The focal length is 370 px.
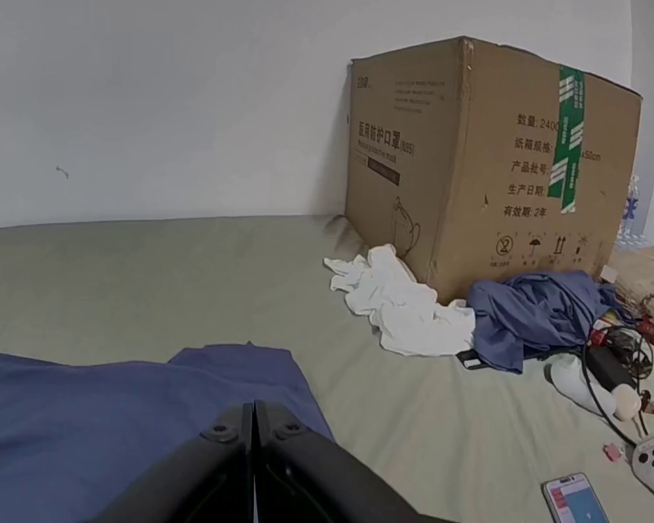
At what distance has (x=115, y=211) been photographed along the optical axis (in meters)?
1.051

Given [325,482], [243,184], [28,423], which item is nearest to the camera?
[325,482]

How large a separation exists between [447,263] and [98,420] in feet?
1.970

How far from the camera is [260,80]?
998mm

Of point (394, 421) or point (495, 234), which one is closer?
point (394, 421)

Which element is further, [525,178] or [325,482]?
[525,178]

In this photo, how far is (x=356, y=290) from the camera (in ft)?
2.364

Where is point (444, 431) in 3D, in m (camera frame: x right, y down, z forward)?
(0.156, 0.214, 0.438)

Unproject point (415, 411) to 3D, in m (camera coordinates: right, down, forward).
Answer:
(0.121, 0.197, 0.469)

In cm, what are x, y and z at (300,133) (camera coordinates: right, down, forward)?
(-7.4, -38.9, 109.4)

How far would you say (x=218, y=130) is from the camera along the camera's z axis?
1.031 meters

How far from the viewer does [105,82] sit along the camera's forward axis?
0.882m

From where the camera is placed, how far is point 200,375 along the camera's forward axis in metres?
0.461

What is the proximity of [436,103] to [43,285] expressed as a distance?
866 mm

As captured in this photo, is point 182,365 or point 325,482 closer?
point 325,482

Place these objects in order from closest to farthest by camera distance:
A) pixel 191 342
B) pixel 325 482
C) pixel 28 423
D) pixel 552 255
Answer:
pixel 325 482 → pixel 28 423 → pixel 191 342 → pixel 552 255

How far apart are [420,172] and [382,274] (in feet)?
0.686

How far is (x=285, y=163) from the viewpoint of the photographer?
112.3 cm

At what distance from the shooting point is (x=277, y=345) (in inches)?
22.61

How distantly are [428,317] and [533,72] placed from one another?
457 mm

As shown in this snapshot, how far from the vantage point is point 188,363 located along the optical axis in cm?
47.6

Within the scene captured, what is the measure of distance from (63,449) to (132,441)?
0.086 m

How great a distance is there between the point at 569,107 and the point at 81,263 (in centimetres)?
109.4
